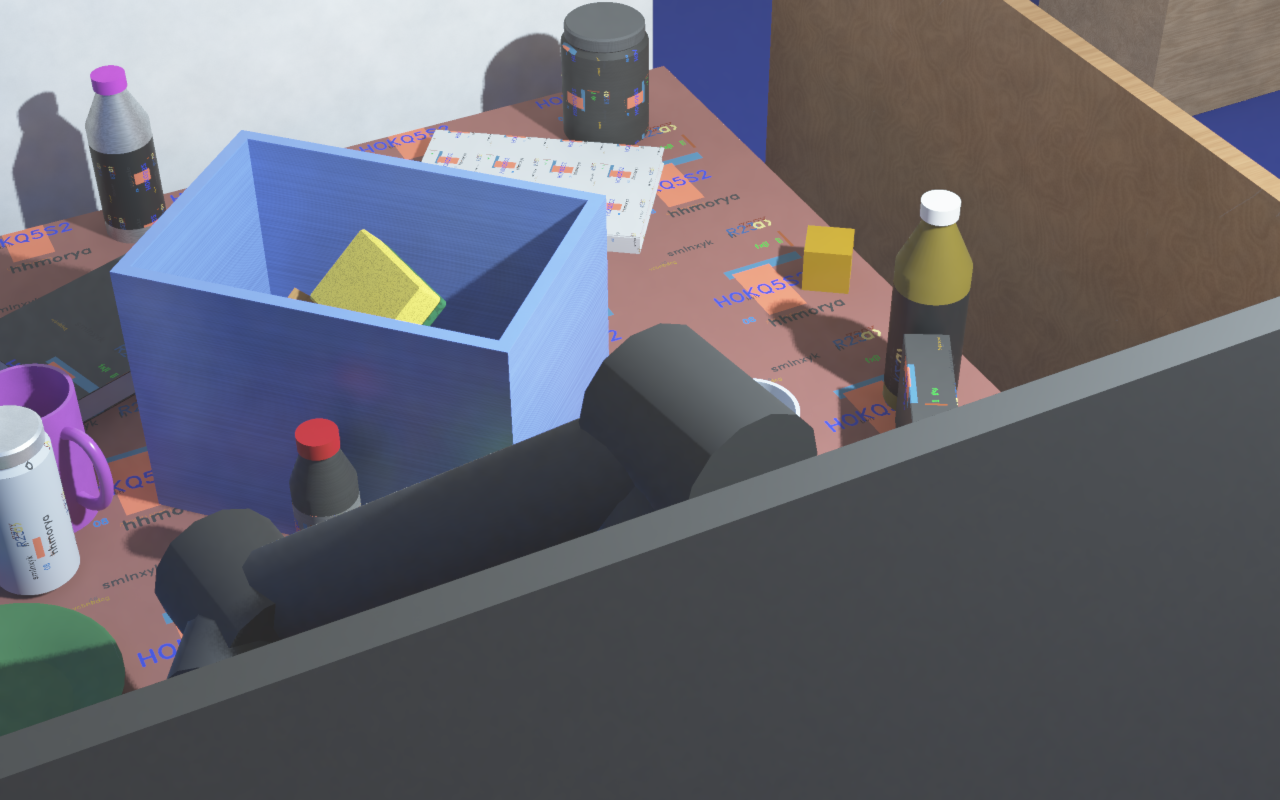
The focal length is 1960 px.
[request] Where along the depth axis is the cube at 828,259, counting from the camera?
[reply] 1.71 m
[request] nearer the camera? the sponge at 378,284 or point 1207,782
[reply] point 1207,782
[request] is point 483,458 behind point 492,359 depth-wise
[reply] no
[request] Quick one: depth of point 182,262?
[reply] 1.45 m
